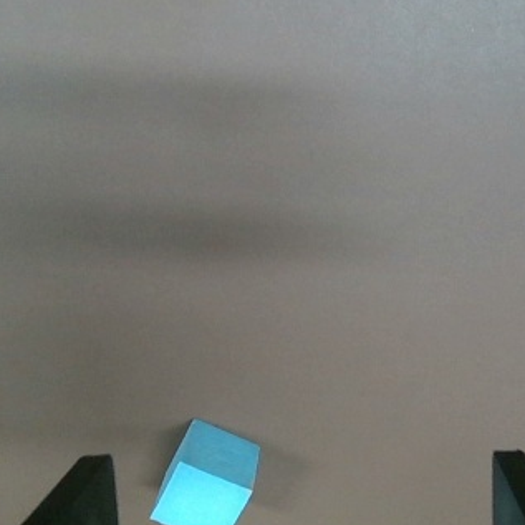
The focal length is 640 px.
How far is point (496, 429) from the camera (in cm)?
54.1
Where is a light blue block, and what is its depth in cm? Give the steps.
Location: (206, 491)
Edge pixels: (169, 466), (248, 500)
Apparent span = √((248 − 169)² + (500 − 466)²) = 86 px
Actual span ≈ 6.6 cm
Depth = focal length × actual span ÷ apparent span = 640 × 6.6 ÷ 86 = 49.1 cm
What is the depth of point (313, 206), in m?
0.482
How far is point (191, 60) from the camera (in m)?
0.450
